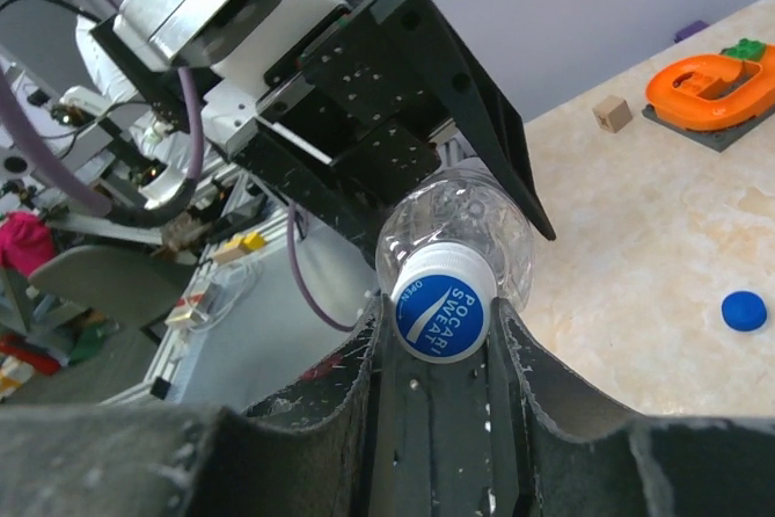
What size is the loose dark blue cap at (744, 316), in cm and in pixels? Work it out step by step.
Real span ≈ 3.2 cm
Edges: (744, 290), (744, 332)
Apparent span = 332 - 290 = 42 px
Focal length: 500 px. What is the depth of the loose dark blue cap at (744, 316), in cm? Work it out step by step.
Depth = focal length · real span / apparent span = 500 · 3.2 / 42 = 38.1 cm
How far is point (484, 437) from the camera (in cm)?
42.8
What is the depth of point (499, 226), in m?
0.182
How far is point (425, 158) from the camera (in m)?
0.266
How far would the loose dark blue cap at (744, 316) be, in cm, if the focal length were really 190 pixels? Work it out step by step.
Depth = focal length · real span / apparent span = 190 · 3.2 / 42 = 14.5 cm
